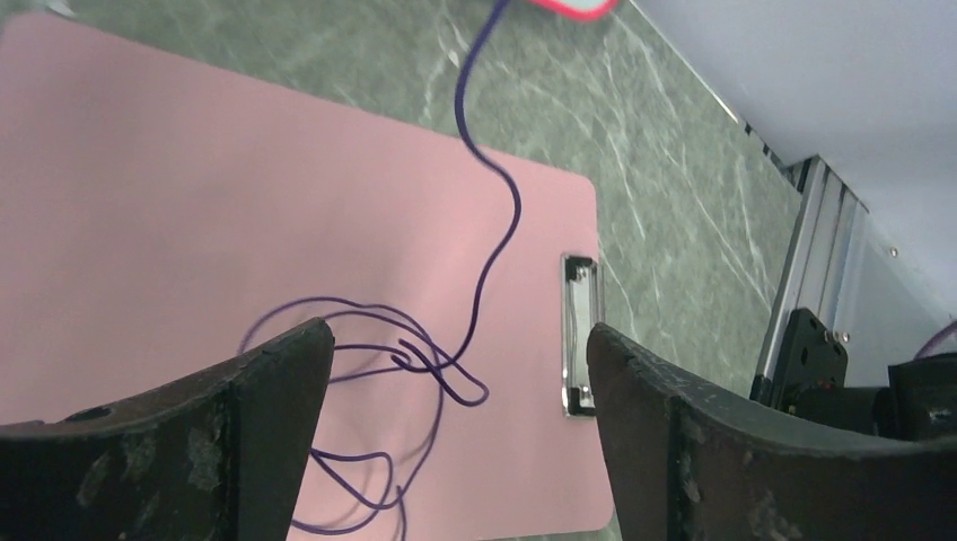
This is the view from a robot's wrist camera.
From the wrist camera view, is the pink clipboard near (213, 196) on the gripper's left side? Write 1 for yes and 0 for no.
1

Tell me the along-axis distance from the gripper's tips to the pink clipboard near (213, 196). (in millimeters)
Looking down the gripper's axis, the fingertips are behind the pink clipboard near (213, 196) by 85 millimeters.

